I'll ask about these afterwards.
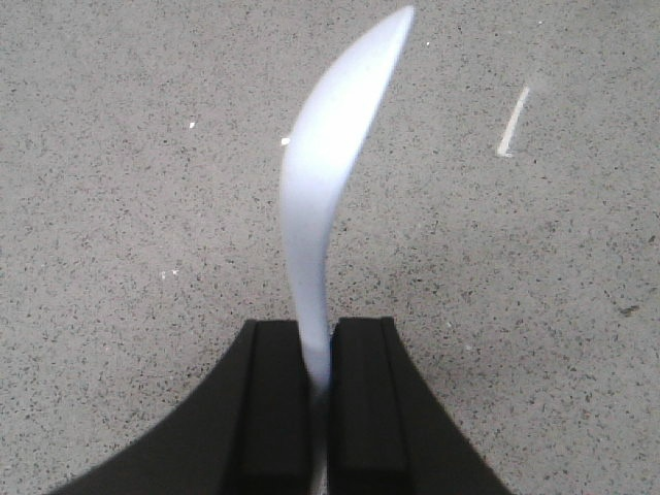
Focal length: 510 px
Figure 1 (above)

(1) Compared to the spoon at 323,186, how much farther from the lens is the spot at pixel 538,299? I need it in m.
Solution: Roughly 0.25 m farther from the camera.
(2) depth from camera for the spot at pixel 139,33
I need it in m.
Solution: Close to 0.45 m.
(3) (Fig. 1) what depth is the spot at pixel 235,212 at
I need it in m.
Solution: 0.38 m.
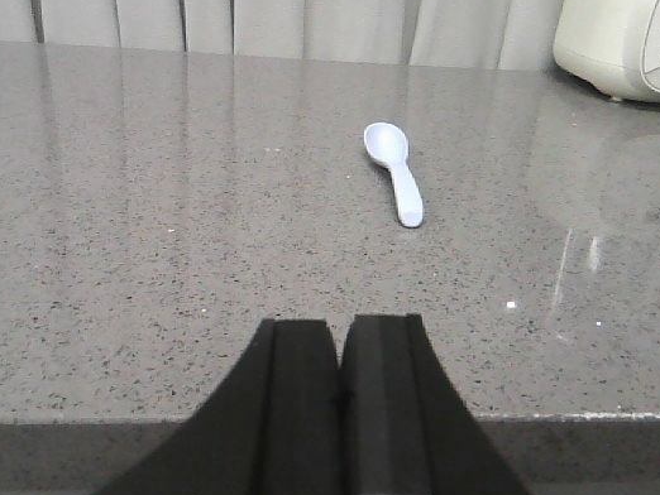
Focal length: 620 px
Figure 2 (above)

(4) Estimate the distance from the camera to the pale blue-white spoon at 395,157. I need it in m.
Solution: The pale blue-white spoon at 395,157 sits about 0.48 m away.
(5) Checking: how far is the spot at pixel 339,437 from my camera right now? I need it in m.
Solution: That's 0.08 m.
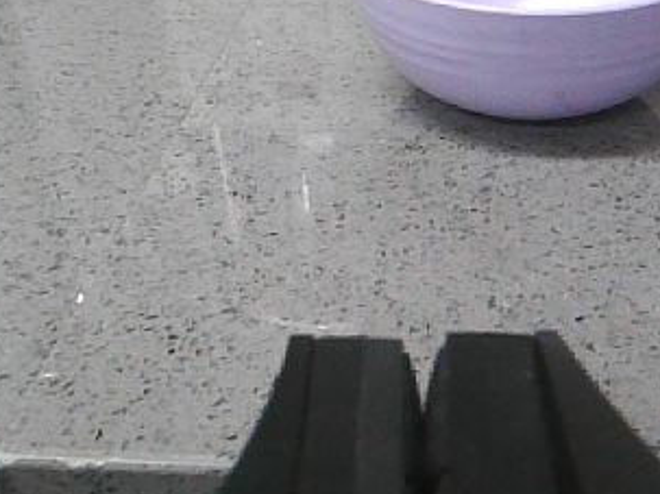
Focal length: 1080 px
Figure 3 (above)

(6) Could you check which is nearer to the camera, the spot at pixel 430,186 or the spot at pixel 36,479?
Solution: The spot at pixel 36,479, by the look of it.
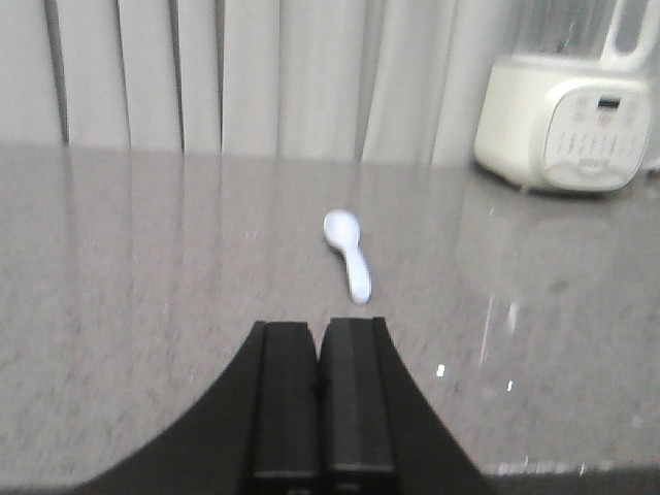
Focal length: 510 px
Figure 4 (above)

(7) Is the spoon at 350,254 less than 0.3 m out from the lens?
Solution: No
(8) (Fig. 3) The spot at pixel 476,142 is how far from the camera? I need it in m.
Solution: 0.37 m from the camera.
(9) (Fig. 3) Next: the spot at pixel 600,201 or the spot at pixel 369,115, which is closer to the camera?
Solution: The nearer one is the spot at pixel 600,201.
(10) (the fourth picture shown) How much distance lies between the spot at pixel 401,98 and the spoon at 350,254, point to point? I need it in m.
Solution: Estimated: 0.46 m.
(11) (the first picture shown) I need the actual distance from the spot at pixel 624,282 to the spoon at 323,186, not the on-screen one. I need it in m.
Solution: Estimated: 0.33 m.
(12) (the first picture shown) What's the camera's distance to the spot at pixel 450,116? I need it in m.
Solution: Close to 0.40 m.
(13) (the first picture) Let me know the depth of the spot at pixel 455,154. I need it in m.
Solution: The spot at pixel 455,154 sits about 0.39 m away.
